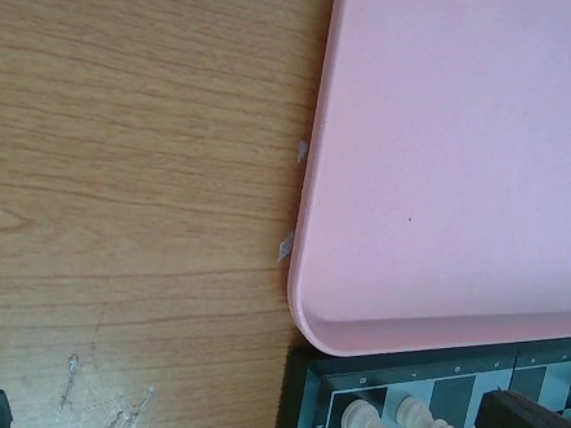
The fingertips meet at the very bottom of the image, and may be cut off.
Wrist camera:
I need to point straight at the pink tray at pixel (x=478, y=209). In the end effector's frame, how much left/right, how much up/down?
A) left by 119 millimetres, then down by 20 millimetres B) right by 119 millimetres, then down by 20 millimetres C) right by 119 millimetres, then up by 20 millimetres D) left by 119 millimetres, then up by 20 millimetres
B)

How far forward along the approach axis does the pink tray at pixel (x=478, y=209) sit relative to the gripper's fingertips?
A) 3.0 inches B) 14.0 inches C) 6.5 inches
C)

